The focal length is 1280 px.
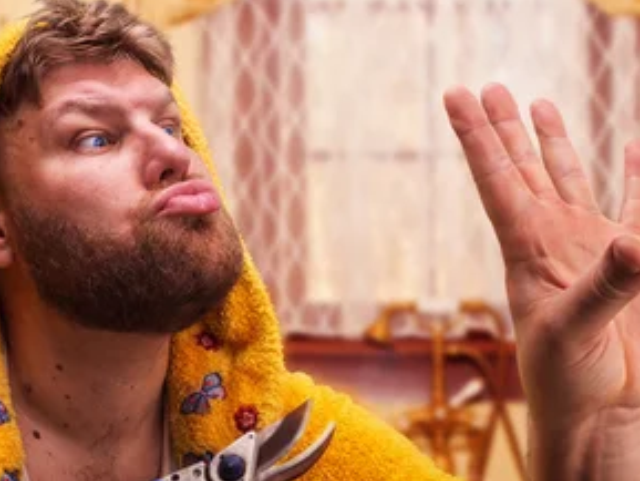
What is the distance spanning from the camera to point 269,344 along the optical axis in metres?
1.07

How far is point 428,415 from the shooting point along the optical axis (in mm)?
2870

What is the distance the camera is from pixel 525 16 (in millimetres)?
3045

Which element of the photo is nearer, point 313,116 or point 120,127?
point 120,127

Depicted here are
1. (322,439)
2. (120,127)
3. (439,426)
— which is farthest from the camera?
(439,426)

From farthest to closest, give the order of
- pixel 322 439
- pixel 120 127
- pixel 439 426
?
pixel 439 426 > pixel 120 127 > pixel 322 439

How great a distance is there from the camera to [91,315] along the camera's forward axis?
3.06 feet

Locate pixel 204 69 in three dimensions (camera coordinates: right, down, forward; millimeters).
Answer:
(-277, -409, 3083)

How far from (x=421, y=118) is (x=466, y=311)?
1.52ft

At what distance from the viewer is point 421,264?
3019 mm

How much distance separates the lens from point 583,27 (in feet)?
9.99

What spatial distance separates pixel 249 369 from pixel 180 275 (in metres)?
0.18

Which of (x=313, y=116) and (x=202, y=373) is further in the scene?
(x=313, y=116)

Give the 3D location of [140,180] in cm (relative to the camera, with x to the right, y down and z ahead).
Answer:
(-13, -4, 95)

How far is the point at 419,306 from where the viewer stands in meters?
2.92

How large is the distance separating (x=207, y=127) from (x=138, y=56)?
2.05 metres

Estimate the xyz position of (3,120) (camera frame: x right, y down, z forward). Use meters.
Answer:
(-0.25, -0.10, 1.01)

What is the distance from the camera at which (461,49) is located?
9.94 feet

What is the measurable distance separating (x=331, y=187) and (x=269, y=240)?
0.64ft

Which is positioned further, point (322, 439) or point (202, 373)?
point (202, 373)

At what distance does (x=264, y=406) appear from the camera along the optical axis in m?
1.04

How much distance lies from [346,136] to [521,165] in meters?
2.15

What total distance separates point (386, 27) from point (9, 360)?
2.13 metres
